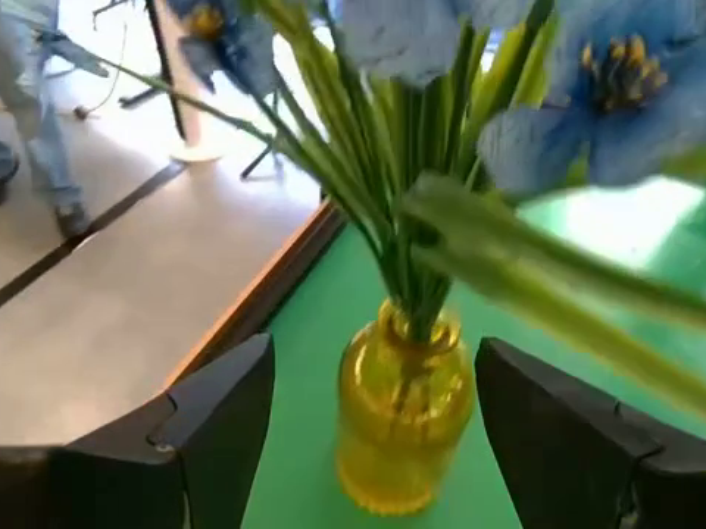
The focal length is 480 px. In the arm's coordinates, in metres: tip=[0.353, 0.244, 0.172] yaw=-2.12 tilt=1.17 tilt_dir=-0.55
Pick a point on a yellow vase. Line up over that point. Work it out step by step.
Yellow vase: pixel (405, 404)
Going straight down, the gripper lands: below the image
Gap right in the image ≈ 0.017 m
Gap up in the image ≈ 0.041 m
Image right, in the arm's axes = (cos(yaw), sin(yaw)) = (cos(-2.12), sin(-2.12)) = (-0.522, -0.853)
Image up, in the arm's axes = (-sin(yaw), cos(yaw)) = (0.853, -0.522)
Move = gap right × image right + gap up × image up = 0.017 × (-0.522, -0.853) + 0.041 × (0.853, -0.522) = (0.026, -0.036) m
Goal = tip + move = (0.353, 0.244) + (0.026, -0.036) = (0.379, 0.208) m
Distance to move = √(0.026² + (-0.036)²) = 0.044 m
Lined up already (within 0.02 m)? 0.044 ≥ 0.02, so no
